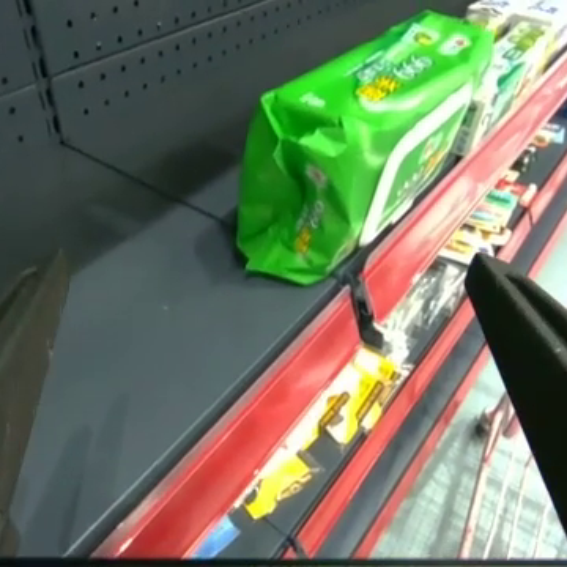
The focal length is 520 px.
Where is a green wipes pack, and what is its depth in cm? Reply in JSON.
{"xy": [369, 134], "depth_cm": 24.9}
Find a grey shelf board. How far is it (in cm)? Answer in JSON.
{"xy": [155, 329], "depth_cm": 30.0}
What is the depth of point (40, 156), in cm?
44.8
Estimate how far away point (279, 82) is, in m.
0.56
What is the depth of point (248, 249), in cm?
32.4
